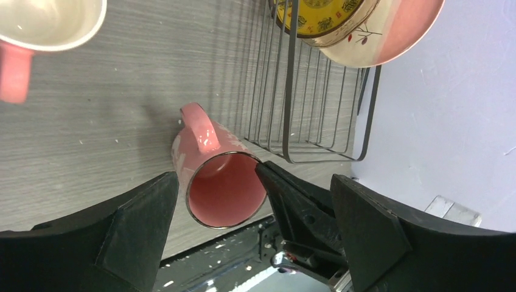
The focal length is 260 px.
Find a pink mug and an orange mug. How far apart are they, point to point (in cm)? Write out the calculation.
Pink mug: at (209, 151), depth ~ 24.2 cm
Orange mug: at (45, 25), depth ~ 23.7 cm
Offset across the image ~ 18.7 cm
Depth offset = 24.2 - 23.7 = 0.5 cm
Total distance = sqrt(offset across the image**2 + depth offset**2) = sqrt(18.7**2 + 0.5**2) = 18.7 cm
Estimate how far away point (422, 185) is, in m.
0.652
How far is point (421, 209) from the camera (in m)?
0.660
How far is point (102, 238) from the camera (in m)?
0.077
